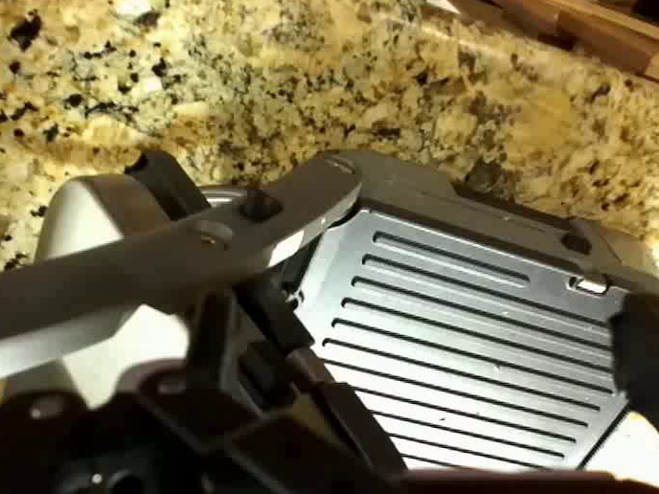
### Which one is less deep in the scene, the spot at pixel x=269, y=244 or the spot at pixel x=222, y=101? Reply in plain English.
The nearer one is the spot at pixel x=269, y=244.

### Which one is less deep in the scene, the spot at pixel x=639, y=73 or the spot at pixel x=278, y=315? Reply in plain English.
The nearer one is the spot at pixel x=278, y=315.

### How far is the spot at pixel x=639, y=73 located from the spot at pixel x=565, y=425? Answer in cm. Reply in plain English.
Roughly 24.1 cm.

